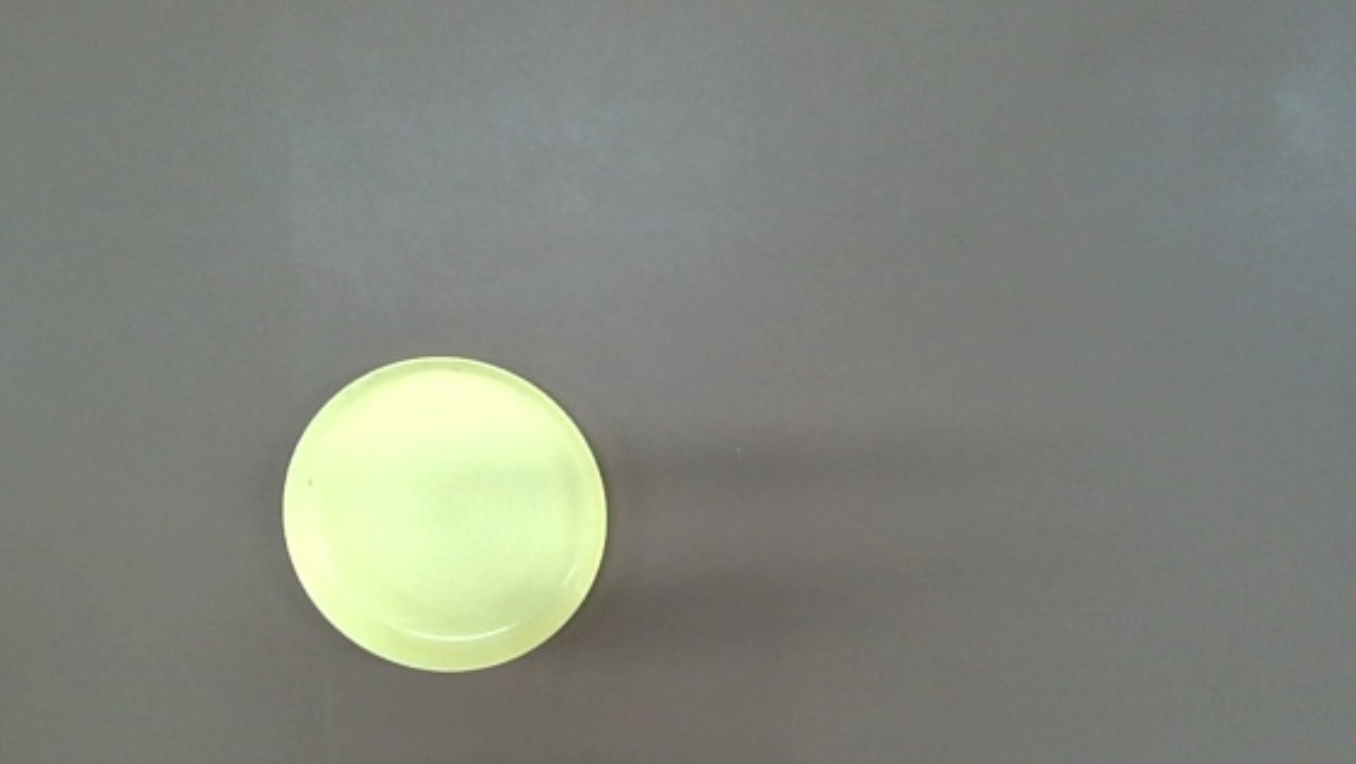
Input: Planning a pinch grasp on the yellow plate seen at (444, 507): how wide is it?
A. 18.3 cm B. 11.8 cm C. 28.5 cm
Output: A
